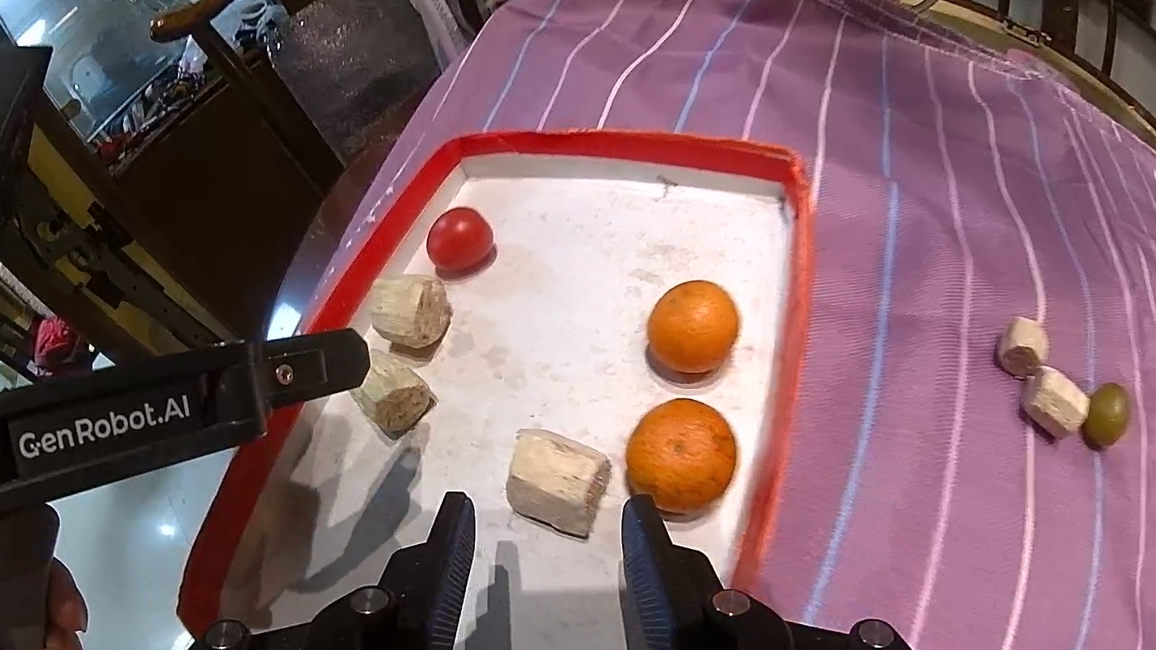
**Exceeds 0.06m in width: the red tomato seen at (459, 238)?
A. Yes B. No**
B.

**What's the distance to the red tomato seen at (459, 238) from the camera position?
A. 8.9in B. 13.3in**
A.

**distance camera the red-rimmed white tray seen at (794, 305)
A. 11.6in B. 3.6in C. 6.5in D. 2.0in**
C.

